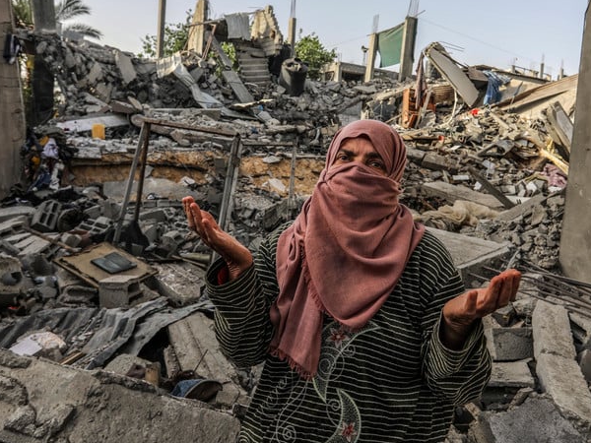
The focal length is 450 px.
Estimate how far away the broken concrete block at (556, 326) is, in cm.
301.8
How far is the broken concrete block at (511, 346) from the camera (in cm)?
299.8
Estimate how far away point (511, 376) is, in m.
2.713
